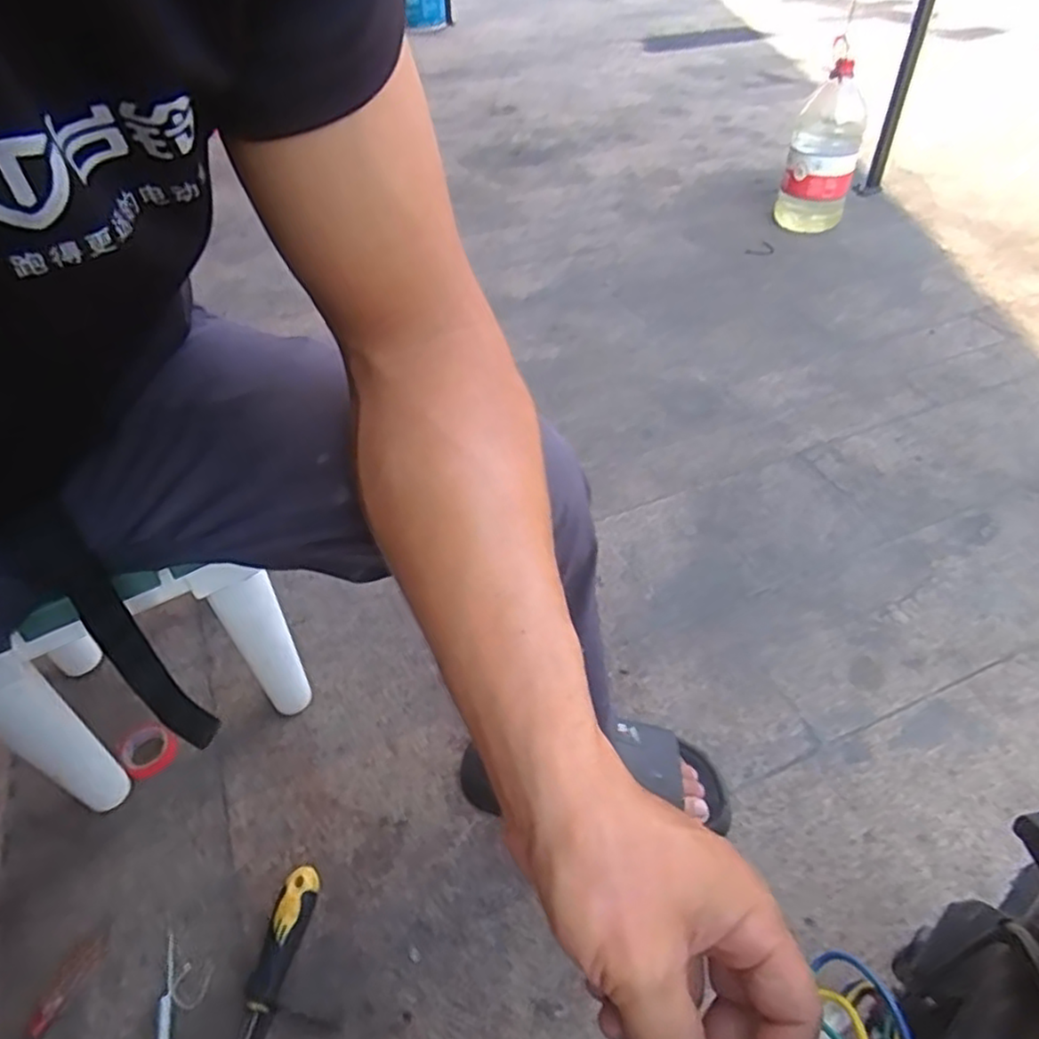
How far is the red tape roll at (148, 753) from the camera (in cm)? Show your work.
Opposite edges: (124, 769), (175, 735)
Physical size: about 6.5 cm
Apparent size = sqrt((175 - 124)^2 + (769 - 735)^2) = 61 px
Focal length: about 690 px
Distance = focal length * physical size / apparent size = 690 * 6.5 / 61 = 73.5 cm
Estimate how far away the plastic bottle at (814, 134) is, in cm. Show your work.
Opposite edges: (843, 35), (793, 232)
Physical size: about 45.2 cm
Apparent size = sqrt((843 - 793)^2 + (232 - 35)^2) = 203 px
Distance = focal length * physical size / apparent size = 690 * 45.2 / 203 = 153.6 cm
